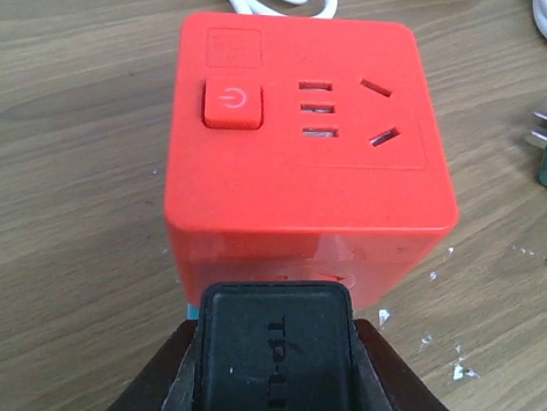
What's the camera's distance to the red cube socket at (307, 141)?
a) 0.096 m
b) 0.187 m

a) 0.096 m

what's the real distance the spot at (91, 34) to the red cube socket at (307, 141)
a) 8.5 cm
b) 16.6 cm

b) 16.6 cm

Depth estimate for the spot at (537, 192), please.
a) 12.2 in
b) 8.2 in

b) 8.2 in

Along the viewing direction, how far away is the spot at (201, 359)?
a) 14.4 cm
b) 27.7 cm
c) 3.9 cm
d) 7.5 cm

d) 7.5 cm

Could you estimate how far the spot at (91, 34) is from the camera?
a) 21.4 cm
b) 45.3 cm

a) 21.4 cm

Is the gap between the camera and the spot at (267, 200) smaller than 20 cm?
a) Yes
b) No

a) Yes

